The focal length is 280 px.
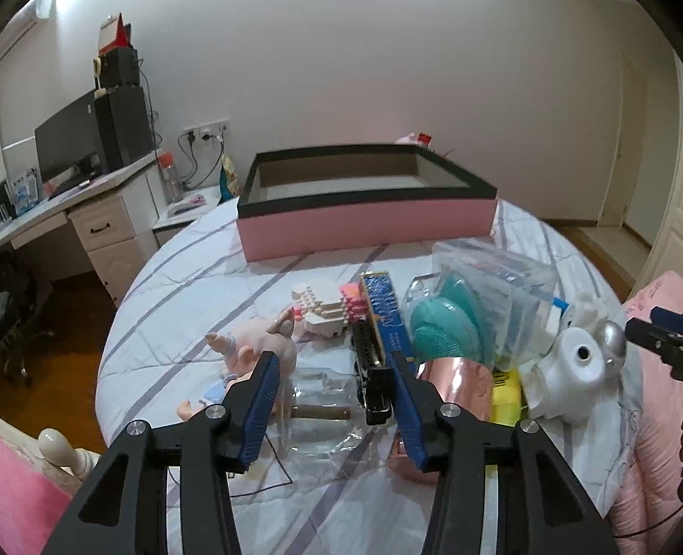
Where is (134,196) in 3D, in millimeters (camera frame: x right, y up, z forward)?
(-809, 330, 840)

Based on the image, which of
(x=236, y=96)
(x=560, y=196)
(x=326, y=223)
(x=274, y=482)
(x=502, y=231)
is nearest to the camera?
(x=274, y=482)

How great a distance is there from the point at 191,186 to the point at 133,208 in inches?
18.94

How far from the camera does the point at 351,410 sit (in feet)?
0.43

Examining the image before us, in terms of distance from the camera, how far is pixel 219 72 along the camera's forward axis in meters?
0.96

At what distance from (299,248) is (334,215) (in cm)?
4.6

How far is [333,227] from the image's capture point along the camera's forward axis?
25.8 centimetres

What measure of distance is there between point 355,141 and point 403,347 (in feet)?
4.60

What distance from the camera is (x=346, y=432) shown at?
0.411 ft

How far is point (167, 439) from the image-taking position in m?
0.06

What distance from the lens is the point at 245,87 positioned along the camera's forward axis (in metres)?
1.05

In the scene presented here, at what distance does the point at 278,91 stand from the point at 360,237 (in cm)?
123.1

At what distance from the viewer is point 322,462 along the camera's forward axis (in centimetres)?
11.5

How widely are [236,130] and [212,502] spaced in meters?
1.45

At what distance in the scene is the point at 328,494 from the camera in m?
0.10

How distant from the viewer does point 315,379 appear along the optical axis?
0.14 metres

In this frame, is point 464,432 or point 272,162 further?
point 272,162

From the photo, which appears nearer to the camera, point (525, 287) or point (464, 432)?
point (464, 432)

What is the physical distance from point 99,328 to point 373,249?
159.6 centimetres

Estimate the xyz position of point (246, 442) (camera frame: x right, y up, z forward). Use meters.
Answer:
(-0.026, -0.046, 0.064)

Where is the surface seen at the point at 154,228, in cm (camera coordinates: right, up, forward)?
(-79.7, 21.7, 98.8)

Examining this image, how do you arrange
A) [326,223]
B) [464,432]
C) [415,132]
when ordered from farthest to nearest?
[415,132] → [326,223] → [464,432]

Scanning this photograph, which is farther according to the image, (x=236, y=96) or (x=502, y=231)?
(x=236, y=96)
